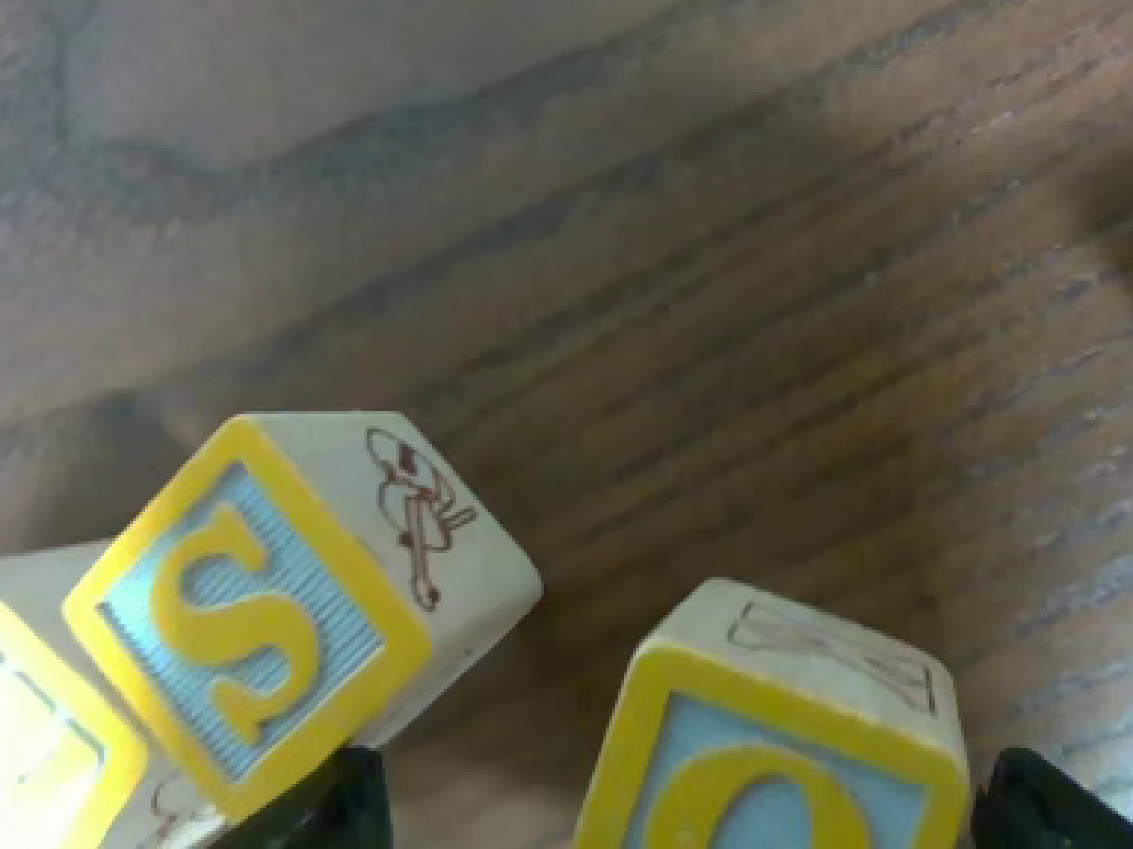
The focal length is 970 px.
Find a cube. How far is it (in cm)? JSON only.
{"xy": [318, 581], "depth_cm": 8.8}
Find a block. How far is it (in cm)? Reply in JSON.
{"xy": [770, 820], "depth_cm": 8.0}
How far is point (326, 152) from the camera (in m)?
0.120
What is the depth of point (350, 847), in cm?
8.7
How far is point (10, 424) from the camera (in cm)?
13.2
